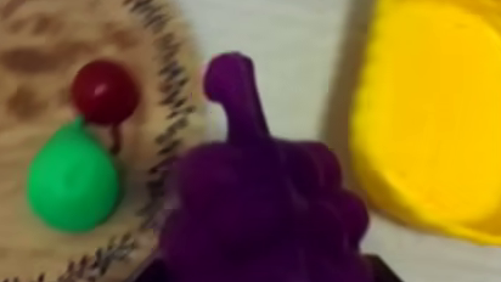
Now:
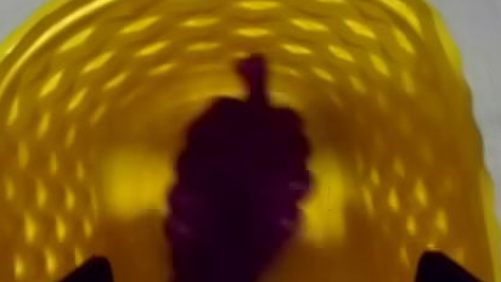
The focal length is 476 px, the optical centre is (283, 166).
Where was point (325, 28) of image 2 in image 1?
out of view
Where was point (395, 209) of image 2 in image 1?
out of view
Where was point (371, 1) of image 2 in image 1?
out of view
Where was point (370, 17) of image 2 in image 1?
out of view
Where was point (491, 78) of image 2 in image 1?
out of view
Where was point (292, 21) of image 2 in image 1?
out of view
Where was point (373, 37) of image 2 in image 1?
out of view
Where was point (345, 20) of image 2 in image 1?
out of view
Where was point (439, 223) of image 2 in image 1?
out of view
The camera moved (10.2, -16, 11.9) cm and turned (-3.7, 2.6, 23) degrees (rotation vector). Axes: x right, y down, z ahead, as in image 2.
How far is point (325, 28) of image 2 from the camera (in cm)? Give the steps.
Same point in image 1: out of view, so can't triangulate
Depth by eye ≈ 20.4 cm
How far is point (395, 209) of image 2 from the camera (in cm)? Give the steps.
Same point in image 1: out of view, so can't triangulate
Depth by eye ≈ 21.7 cm
